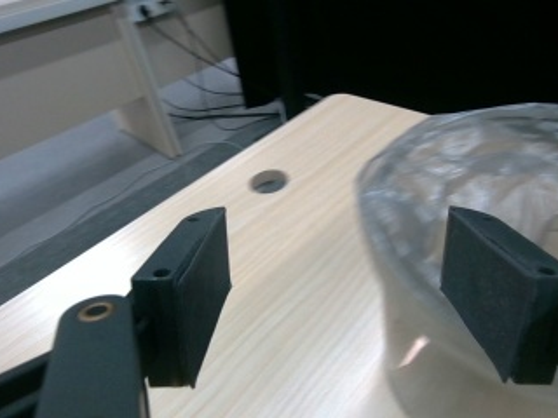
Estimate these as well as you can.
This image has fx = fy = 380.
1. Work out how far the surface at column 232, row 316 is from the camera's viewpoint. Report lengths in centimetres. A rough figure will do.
34 centimetres
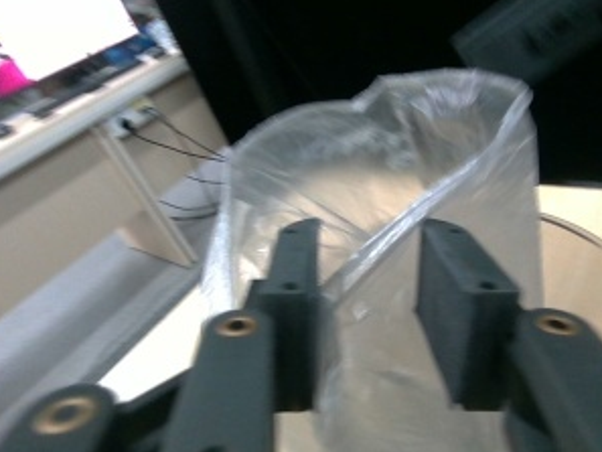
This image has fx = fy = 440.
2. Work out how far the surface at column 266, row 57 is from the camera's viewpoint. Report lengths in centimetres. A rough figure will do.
150 centimetres
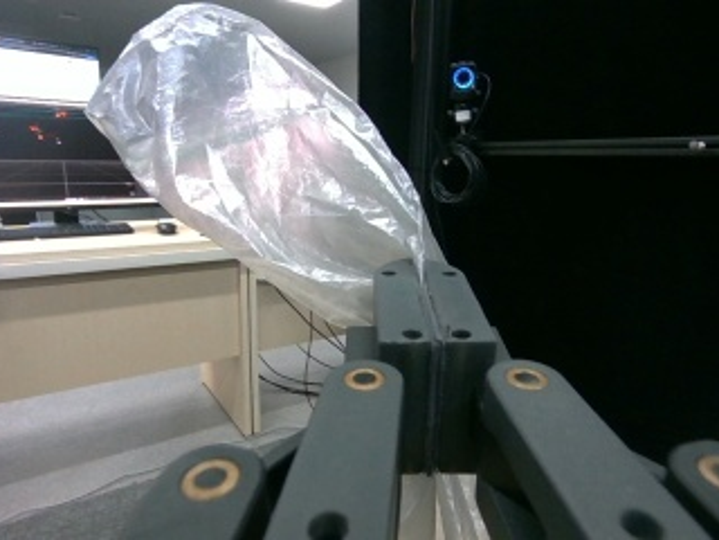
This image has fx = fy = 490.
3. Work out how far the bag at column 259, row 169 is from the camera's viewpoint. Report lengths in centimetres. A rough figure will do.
14 centimetres
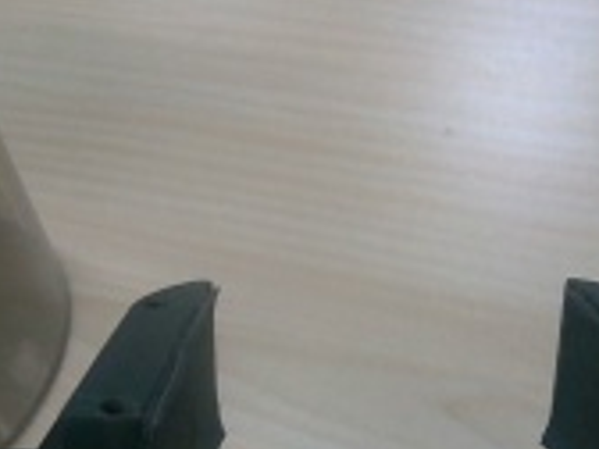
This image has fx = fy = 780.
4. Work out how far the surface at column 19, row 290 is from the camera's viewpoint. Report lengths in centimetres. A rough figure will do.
23 centimetres
